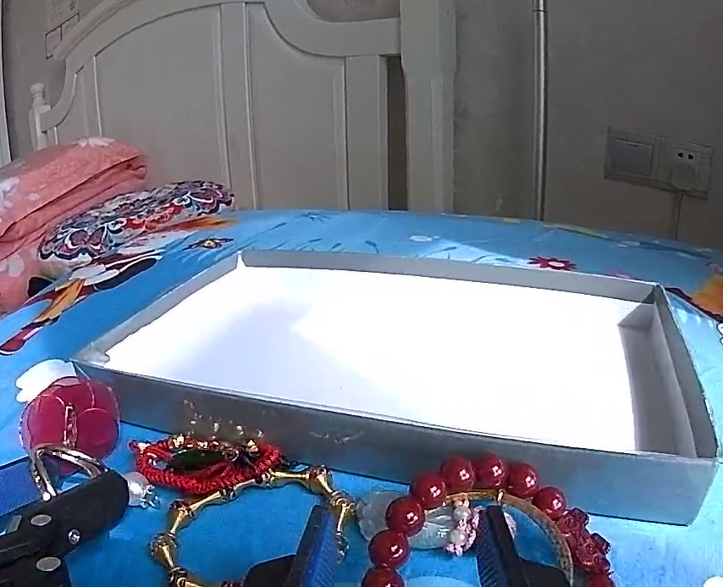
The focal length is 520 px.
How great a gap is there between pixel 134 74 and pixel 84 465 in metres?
1.345

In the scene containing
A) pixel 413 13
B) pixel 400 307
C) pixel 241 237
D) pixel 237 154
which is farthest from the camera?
pixel 237 154

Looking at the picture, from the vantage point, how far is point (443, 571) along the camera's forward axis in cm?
15.1

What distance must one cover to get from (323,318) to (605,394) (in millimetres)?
176

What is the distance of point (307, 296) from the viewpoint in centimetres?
35.6

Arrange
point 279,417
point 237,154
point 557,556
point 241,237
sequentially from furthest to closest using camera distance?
1. point 237,154
2. point 241,237
3. point 279,417
4. point 557,556

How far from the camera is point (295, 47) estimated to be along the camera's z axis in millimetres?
961

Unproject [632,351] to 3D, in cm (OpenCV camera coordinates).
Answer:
(15.3, 2.8, 26.6)

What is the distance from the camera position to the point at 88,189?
114.5 centimetres

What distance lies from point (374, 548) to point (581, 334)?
204mm

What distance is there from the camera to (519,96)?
82.0 centimetres

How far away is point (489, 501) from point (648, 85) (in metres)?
0.793

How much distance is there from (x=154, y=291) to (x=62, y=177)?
901 mm

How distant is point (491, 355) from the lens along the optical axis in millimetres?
273

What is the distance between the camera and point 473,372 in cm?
25.8

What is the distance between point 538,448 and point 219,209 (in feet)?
2.678

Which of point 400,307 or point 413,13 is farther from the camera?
point 413,13

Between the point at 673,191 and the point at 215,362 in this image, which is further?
the point at 673,191

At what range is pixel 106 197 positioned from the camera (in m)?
1.180

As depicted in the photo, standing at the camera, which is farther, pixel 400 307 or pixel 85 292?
pixel 85 292

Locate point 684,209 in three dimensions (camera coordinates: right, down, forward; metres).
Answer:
(0.512, -0.159, 0.725)

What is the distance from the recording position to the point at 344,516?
0.170 meters

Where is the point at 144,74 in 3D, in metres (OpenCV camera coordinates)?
(-0.567, -0.594, 1.209)
